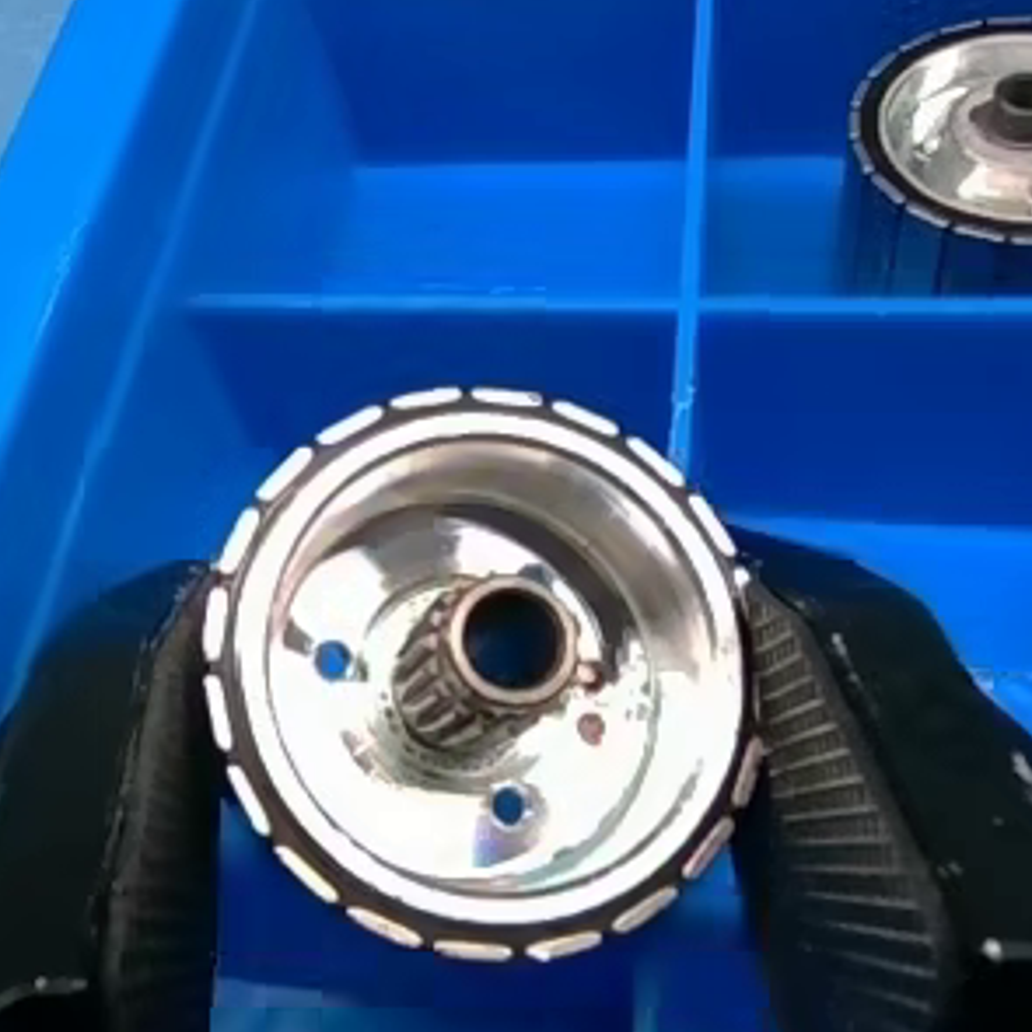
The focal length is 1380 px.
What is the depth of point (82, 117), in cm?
13.7
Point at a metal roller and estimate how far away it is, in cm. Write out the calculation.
Pixel: (474, 610)
Edge pixels: (455, 388), (501, 960)
Size in the image = sqrt((501 - 455)^2 + (960 - 388)^2) = 574 px
Actual size: about 4.0 cm
Depth = focal length * actual size / size in the image = 1380 * 4.0 / 574 = 9.6 cm
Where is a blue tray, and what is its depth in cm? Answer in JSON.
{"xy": [327, 166], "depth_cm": 18.9}
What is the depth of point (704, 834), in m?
0.086
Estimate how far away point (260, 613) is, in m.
0.096
